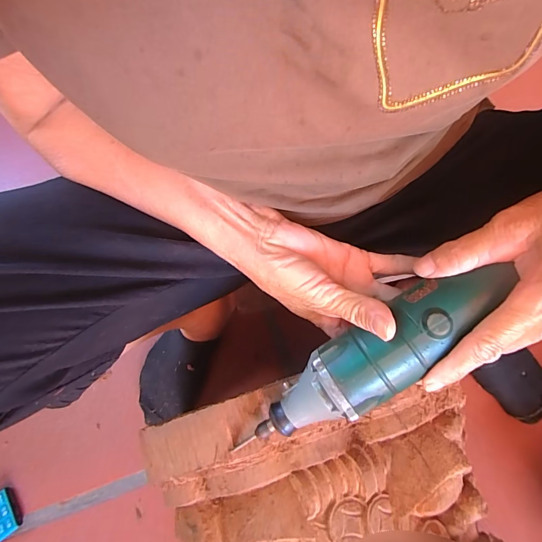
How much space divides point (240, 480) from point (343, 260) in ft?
0.603

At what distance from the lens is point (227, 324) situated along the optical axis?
51.8 centimetres

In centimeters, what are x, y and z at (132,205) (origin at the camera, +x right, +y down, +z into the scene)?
(-11.2, -5.3, 27.9)

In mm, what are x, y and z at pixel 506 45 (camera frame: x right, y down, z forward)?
(113, -109, 172)

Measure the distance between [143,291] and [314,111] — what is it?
170 mm

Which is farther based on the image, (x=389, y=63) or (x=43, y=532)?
(x=43, y=532)

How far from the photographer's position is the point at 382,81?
179 mm

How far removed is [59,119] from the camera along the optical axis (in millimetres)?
260

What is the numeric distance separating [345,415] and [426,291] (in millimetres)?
95

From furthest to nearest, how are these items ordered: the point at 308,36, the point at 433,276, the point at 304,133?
the point at 433,276, the point at 304,133, the point at 308,36

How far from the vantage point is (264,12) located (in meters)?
0.144

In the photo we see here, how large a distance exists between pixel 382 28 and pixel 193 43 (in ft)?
0.291

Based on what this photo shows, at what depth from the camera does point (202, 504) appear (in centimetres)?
28.8

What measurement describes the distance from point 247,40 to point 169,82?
1.75 inches

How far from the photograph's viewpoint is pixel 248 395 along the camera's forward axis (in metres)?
0.280

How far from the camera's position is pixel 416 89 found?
187 mm

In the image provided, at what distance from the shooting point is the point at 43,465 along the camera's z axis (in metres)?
0.460

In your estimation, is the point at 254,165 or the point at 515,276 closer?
the point at 515,276

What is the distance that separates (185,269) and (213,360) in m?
0.251

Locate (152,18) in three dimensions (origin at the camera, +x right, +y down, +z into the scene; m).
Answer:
(-0.051, -0.107, 0.146)

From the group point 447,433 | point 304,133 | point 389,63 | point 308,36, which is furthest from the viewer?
point 447,433

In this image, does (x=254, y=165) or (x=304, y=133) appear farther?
(x=254, y=165)

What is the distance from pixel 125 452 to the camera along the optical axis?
1.531ft
